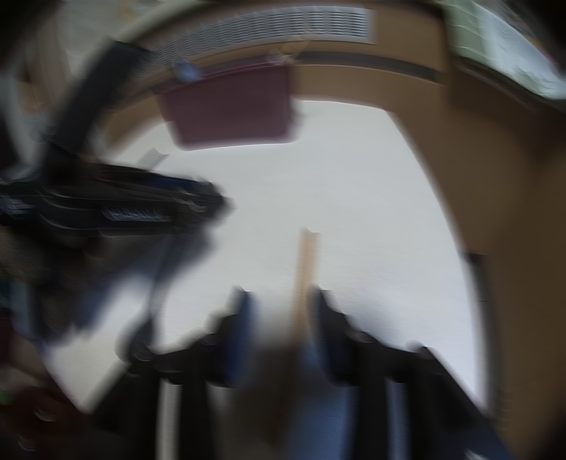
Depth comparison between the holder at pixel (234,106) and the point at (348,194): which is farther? the holder at pixel (234,106)
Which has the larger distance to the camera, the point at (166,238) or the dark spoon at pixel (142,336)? the point at (166,238)
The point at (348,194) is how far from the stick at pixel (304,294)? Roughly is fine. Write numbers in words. ten centimetres
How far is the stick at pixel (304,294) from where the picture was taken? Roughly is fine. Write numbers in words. thirteen centimetres
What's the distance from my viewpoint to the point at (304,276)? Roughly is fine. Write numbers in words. fourteen centimetres
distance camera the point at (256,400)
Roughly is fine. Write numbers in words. nine centimetres
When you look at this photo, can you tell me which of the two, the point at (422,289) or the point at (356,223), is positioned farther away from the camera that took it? the point at (356,223)
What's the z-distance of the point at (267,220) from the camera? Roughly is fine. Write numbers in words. seventeen centimetres
